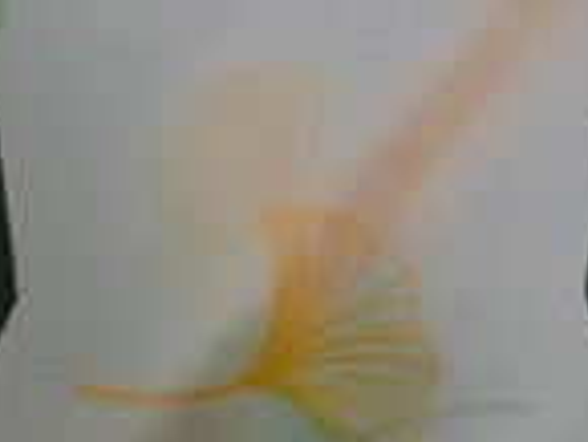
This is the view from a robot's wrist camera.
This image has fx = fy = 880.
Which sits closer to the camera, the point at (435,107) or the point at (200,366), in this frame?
The nearer one is the point at (200,366).
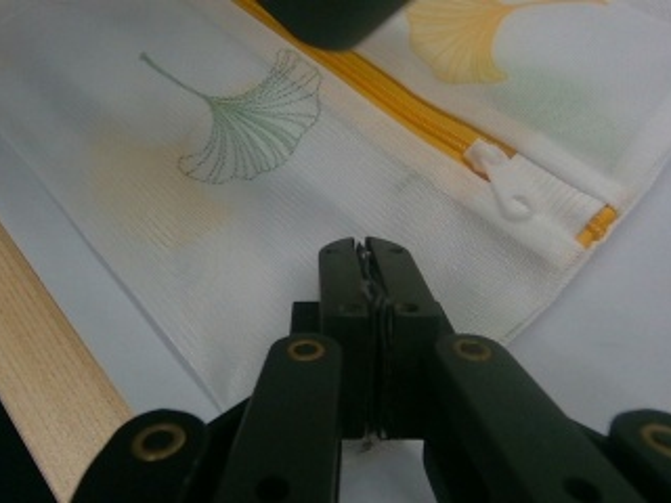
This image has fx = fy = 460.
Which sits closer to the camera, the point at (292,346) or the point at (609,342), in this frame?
The nearer one is the point at (292,346).
